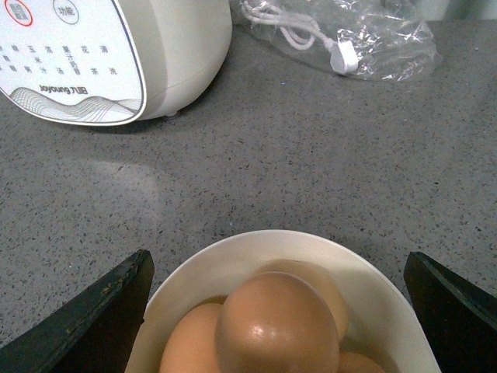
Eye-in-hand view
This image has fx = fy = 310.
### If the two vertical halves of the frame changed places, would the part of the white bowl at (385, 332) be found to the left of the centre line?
Yes

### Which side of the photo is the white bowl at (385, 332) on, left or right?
Right

